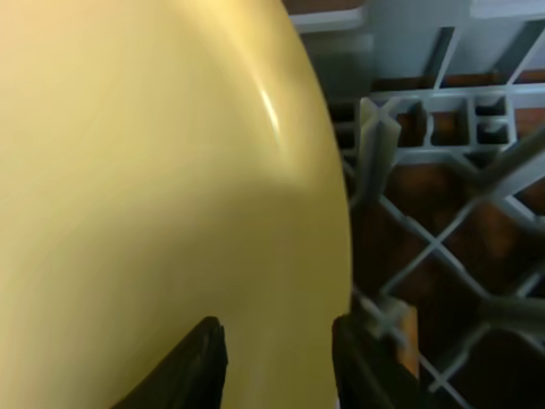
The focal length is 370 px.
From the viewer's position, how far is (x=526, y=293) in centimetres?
15.0

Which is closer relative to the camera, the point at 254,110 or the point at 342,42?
the point at 254,110

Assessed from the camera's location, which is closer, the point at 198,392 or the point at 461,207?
the point at 198,392

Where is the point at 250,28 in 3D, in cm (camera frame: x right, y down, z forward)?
(-0.7, -5.6, 11.7)

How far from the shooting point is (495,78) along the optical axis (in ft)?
0.56

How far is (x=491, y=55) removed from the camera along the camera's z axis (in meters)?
0.15

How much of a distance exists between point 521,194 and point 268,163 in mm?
118

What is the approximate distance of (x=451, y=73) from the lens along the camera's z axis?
0.17 m

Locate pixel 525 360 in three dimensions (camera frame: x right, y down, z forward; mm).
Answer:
(102, 63, 147)

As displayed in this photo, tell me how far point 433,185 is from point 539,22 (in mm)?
73

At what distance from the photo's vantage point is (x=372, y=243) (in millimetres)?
170

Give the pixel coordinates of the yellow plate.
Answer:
(101, 170)

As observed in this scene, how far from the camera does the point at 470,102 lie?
17.1 cm

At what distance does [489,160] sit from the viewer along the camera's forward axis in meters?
0.16

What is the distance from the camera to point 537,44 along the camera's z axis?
14.3cm

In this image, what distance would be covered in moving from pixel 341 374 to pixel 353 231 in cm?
10.7

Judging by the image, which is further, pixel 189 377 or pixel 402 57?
pixel 402 57

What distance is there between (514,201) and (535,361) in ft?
0.21
